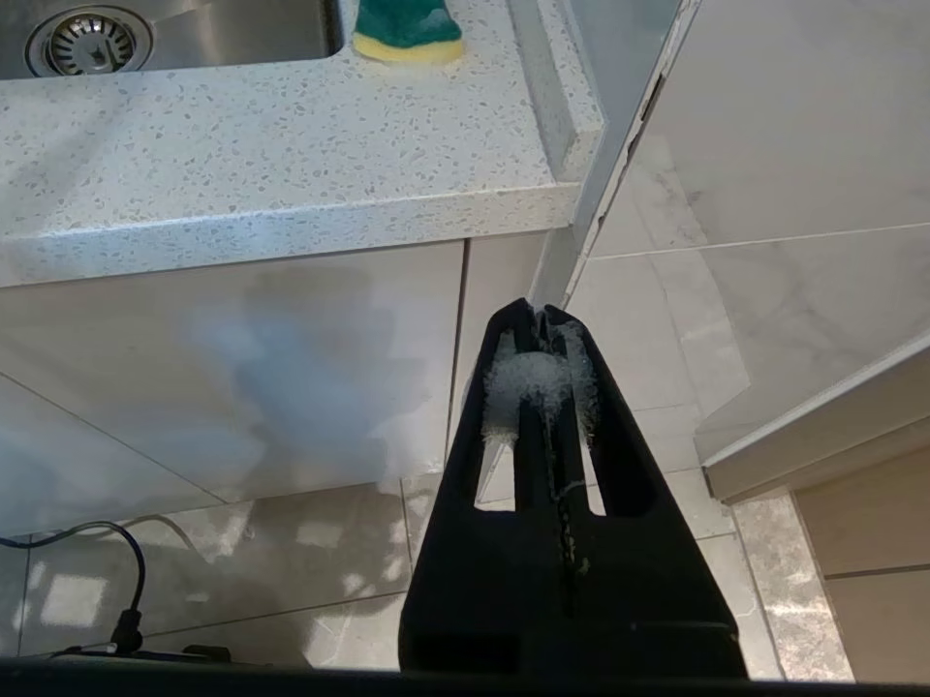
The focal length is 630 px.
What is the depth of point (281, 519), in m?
0.96
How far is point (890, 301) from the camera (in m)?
0.47
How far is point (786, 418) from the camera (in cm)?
75.5
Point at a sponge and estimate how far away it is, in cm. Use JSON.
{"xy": [408, 32], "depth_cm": 31.4}
